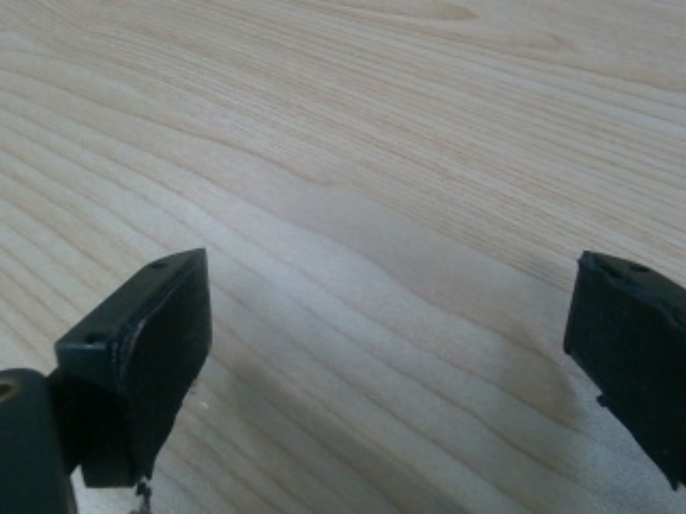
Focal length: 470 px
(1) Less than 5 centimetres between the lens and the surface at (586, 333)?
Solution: no
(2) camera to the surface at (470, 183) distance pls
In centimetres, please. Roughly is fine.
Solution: 13 centimetres or so.
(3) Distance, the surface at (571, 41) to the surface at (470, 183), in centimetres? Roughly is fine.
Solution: About 8 centimetres apart.
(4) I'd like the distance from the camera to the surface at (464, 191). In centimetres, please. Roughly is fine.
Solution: Maybe 13 centimetres.
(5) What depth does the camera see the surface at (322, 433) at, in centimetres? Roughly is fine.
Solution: Around 10 centimetres.
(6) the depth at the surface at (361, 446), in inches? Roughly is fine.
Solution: It's about 4 inches away.
